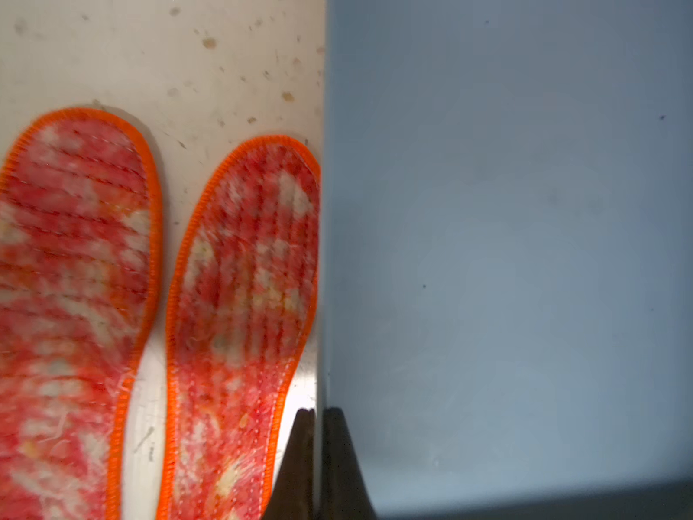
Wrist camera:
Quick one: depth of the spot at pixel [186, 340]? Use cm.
I'd estimate 13.6 centimeters.
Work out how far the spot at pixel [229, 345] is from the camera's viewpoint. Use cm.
14.6 centimeters from the camera.
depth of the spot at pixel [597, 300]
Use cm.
Close to 13.6 centimeters.
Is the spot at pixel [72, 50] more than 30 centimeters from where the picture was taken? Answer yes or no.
no
